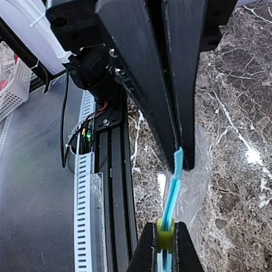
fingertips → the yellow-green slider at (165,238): 0.6 cm.
